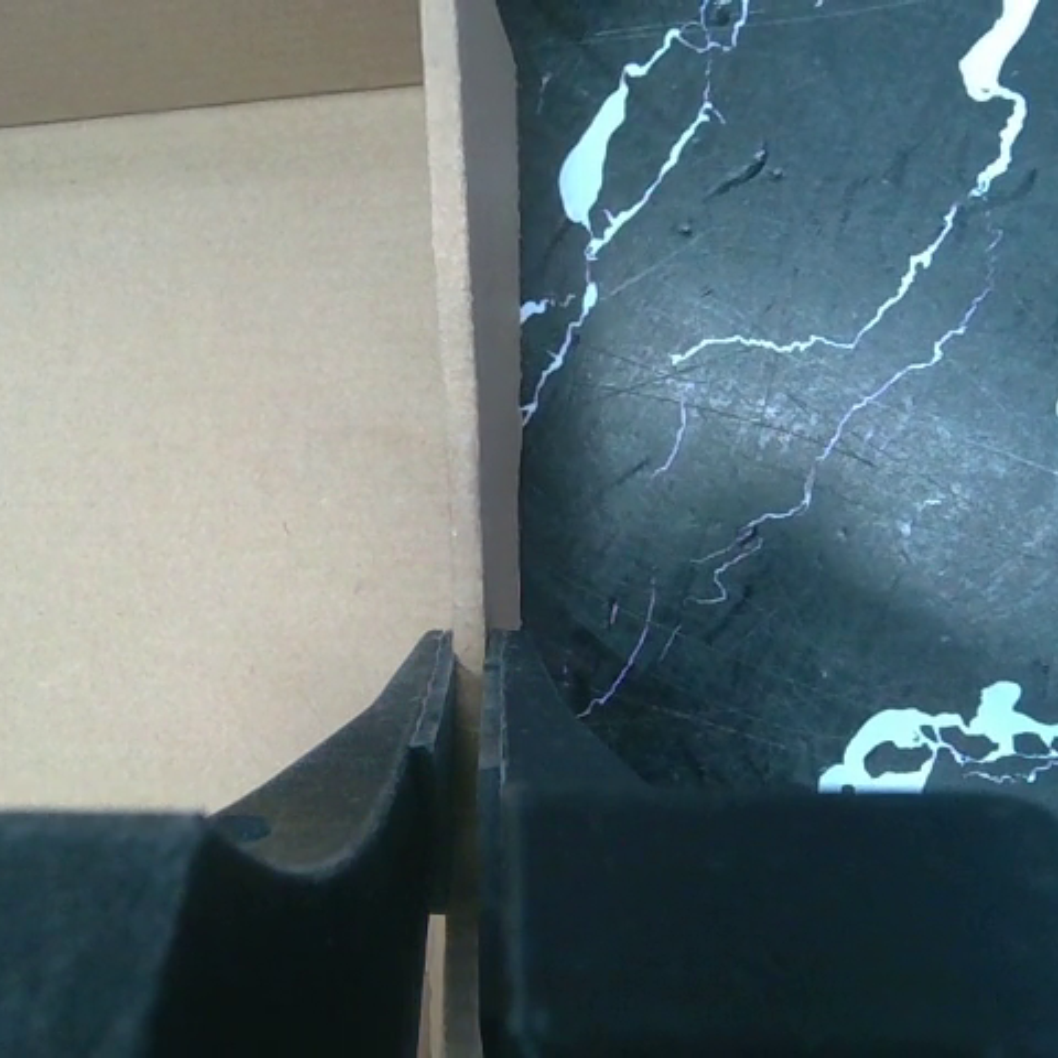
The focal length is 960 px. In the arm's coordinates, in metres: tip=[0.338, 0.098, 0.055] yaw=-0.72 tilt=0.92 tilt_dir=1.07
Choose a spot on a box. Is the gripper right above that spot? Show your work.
Box: pixel (56, 320)
Spot straight below the gripper: (529, 632)
Offset right in the image ≈ -0.103 m
Offset up in the image ≈ 0.064 m
Image right, in the arm's axes = (cos(yaw), sin(yaw)) = (cos(-0.72), sin(-0.72)) = (0.752, -0.659)
Image up, in the arm's axes = (-sin(yaw), cos(yaw)) = (0.659, 0.752)
Move = offset right × image right + offset up × image up = -0.103 × (0.752, -0.659) + 0.064 × (0.659, 0.752) = (-0.035, 0.116) m
Goal = tip + move = (0.338, 0.098) + (-0.035, 0.116) = (0.303, 0.214) m
Distance to move = √((-0.035)² + 0.116²) = 0.121 m
Lined up (within 0.02 m)? 0.121 ≥ 0.02, so no
